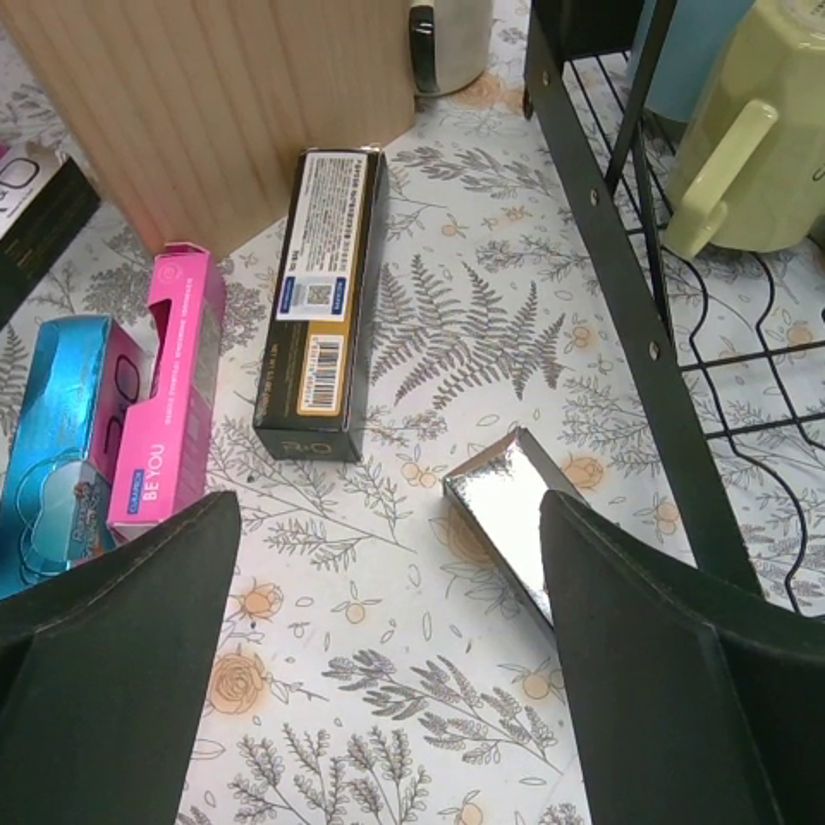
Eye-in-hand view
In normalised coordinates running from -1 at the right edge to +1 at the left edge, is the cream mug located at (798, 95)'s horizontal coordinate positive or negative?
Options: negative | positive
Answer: negative
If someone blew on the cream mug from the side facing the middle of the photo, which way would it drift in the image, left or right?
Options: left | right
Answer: right
